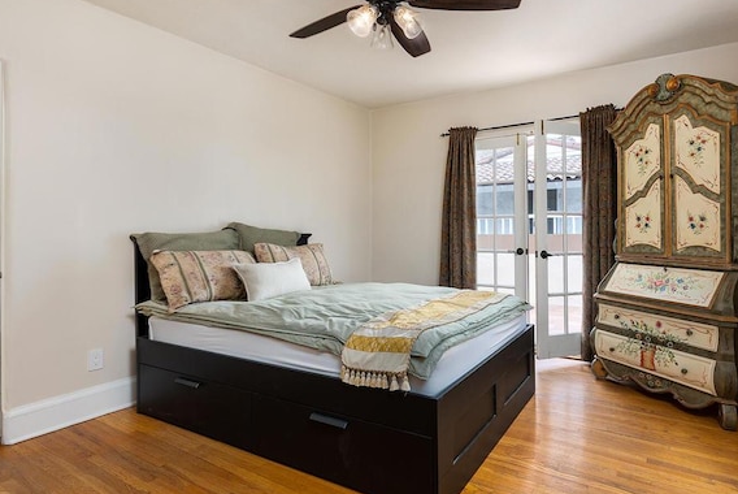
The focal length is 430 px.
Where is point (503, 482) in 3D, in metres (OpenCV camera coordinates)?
(0.60, 1.05, 1.86)

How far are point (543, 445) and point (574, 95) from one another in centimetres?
299

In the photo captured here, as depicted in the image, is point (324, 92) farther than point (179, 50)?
Yes

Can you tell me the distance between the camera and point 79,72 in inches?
105

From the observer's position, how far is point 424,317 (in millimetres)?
2061

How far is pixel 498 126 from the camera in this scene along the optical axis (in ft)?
13.6

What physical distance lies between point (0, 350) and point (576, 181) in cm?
418

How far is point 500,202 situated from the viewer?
409 centimetres

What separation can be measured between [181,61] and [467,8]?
84.2 inches

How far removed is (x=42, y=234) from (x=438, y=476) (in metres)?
2.47

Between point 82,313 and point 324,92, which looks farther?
point 324,92

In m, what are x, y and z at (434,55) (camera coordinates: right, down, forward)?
(0.52, -1.51, 3.39)

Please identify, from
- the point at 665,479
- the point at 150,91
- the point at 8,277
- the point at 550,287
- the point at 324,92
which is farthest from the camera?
the point at 324,92

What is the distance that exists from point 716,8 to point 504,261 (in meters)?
2.36

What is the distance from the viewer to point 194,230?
3231 millimetres

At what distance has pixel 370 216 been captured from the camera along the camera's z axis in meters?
5.05

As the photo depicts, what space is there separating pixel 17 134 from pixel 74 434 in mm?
1677

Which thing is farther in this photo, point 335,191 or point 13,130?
point 335,191

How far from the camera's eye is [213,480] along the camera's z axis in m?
1.94

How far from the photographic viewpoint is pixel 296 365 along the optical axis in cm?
205

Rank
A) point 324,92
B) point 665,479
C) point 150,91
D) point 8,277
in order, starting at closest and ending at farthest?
point 665,479, point 8,277, point 150,91, point 324,92

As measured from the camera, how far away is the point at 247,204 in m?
3.64

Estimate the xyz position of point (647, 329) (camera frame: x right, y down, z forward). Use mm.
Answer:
(1837, 544, 2744)
